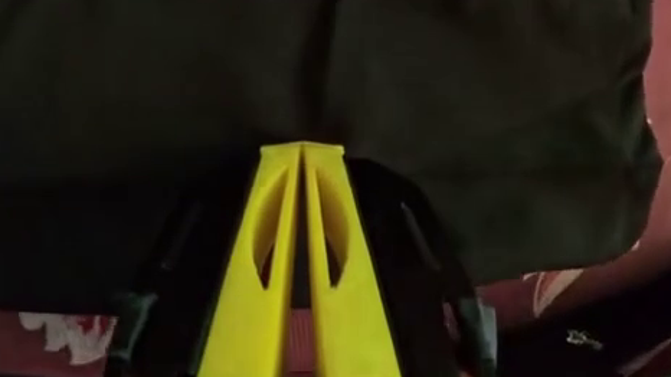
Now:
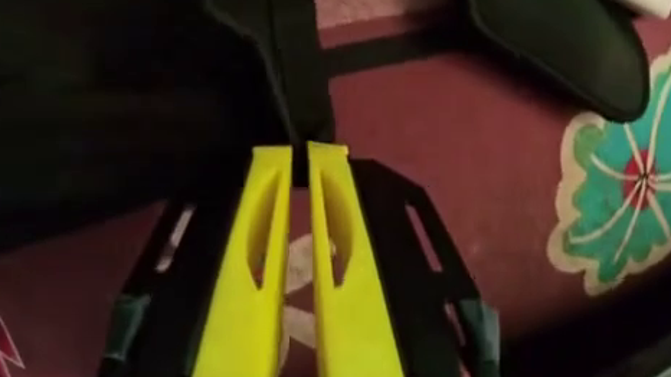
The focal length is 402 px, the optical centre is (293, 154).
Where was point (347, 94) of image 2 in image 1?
out of view
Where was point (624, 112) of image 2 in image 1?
out of view
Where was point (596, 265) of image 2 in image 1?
out of view
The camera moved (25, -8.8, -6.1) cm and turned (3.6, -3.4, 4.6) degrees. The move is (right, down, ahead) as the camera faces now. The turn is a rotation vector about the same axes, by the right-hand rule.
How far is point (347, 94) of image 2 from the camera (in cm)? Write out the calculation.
Match in image 1: out of view, so can't triangulate
Depth: about 27.6 cm
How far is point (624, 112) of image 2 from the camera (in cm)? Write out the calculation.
Match in image 1: out of view, so can't triangulate
Depth: about 23.9 cm
